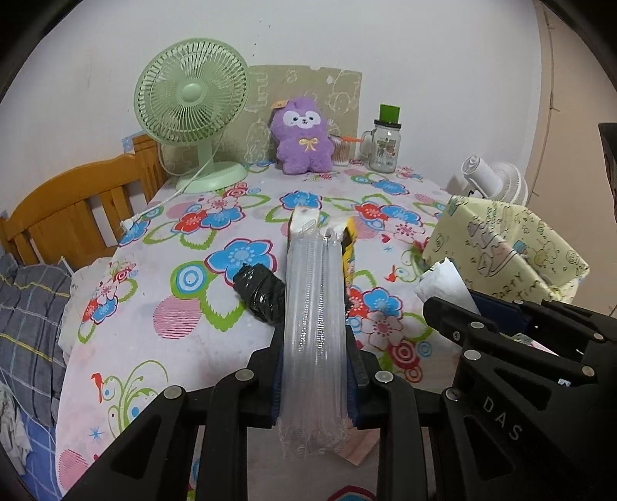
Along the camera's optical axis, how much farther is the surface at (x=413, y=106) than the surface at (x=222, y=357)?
0.403 m.
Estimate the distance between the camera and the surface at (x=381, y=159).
0.545 m.
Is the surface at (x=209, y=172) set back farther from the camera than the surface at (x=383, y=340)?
Yes.
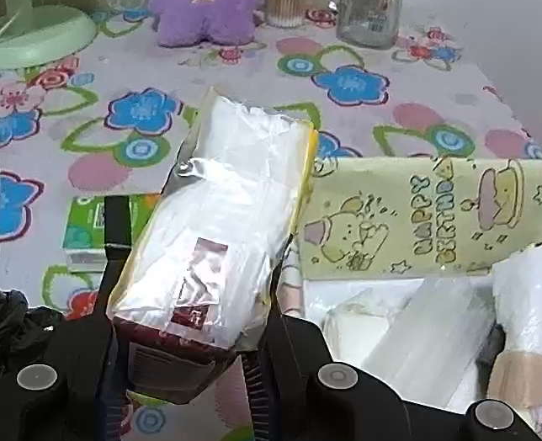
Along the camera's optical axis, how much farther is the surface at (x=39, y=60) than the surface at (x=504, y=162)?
0.275 m.
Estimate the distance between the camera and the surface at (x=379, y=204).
0.281 m.
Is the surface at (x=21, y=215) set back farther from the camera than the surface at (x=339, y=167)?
Yes.
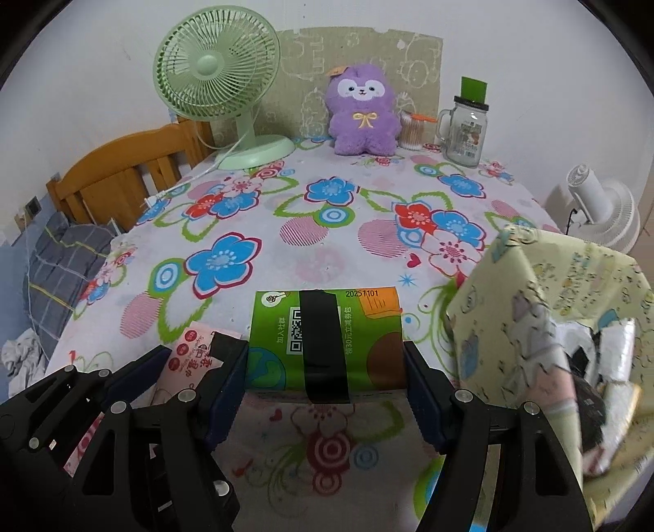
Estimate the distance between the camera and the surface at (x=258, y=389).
0.098 m.
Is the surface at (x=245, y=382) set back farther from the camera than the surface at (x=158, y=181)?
No.
